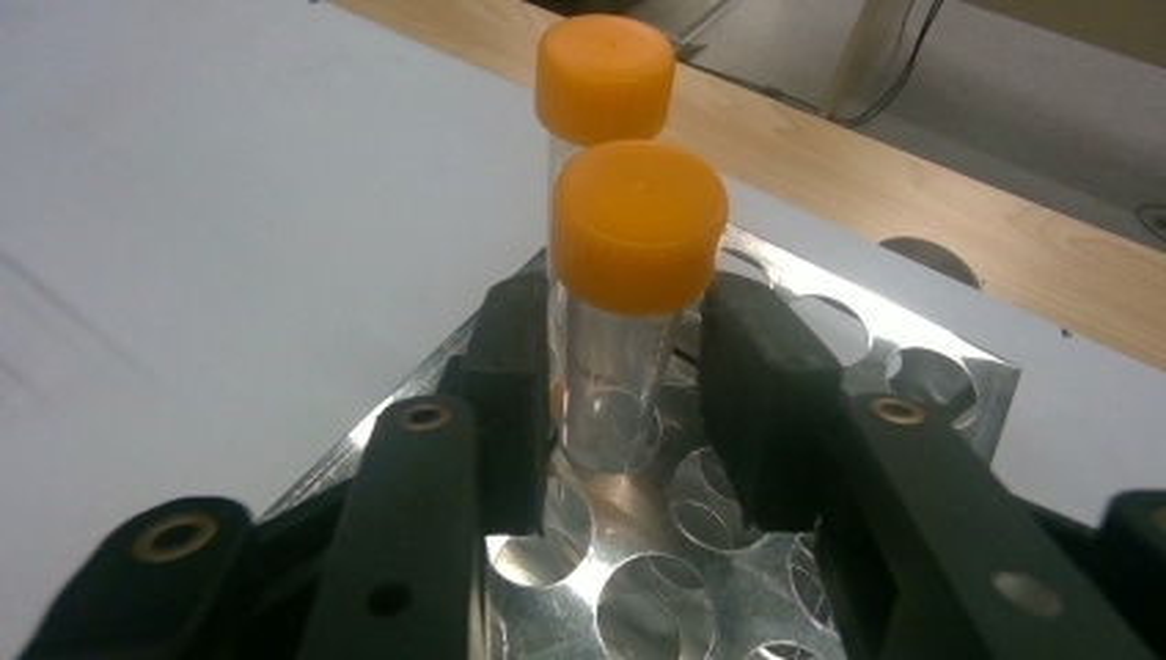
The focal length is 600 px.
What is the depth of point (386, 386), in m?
0.198
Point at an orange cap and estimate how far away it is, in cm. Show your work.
Pixel: (606, 64)
Endpoints: (537, 79), (672, 79)
Apparent size = 672 - 537 = 135 px
Actual size ~ 2.0 cm
Depth = focal length * actual size / apparent size = 600 * 2.0 / 135 = 8.9 cm
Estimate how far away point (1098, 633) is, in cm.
4.5
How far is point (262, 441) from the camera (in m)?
0.185
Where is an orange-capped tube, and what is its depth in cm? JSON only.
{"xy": [642, 199], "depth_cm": 6.1}
